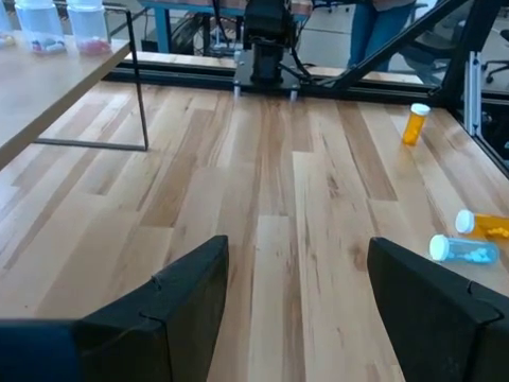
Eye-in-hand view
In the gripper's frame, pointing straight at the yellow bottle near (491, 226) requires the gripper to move down.
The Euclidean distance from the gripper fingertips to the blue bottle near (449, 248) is 29.2 cm.
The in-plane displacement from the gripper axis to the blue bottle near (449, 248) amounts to 16.7 cm to the right and 11.5 cm down.
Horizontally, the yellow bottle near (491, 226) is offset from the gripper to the right.
